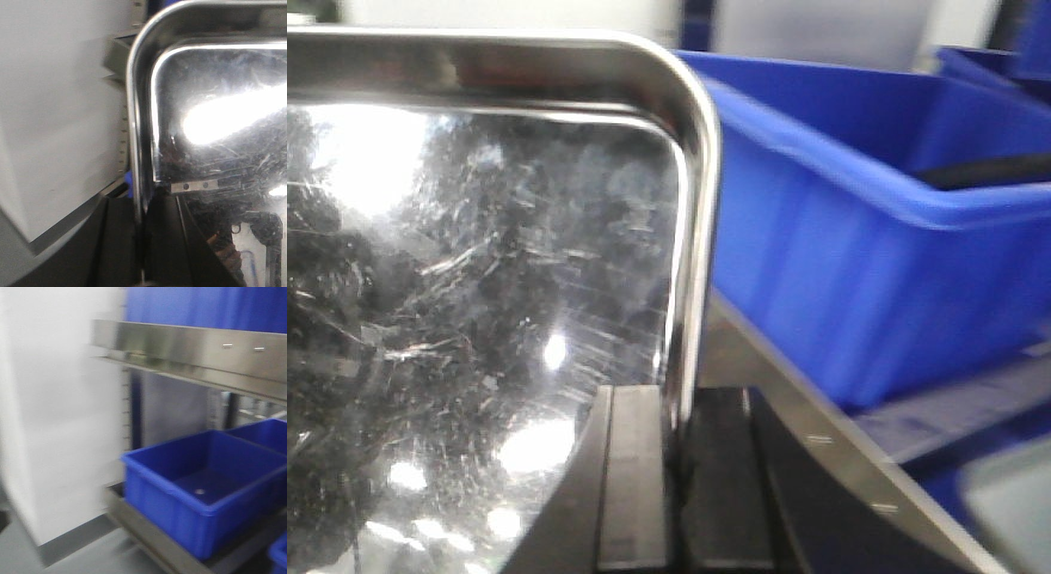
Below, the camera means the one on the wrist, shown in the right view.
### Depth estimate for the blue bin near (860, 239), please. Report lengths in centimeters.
36.3 cm.

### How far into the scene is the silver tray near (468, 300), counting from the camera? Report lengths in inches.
6.4 in.

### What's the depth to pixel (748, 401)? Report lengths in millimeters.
108 mm.

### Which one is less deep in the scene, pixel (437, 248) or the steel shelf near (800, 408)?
Pixel (437, 248).

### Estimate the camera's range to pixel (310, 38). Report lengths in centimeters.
16.6 cm.

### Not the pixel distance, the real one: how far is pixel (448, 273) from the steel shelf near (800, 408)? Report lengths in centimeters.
31.6 cm.

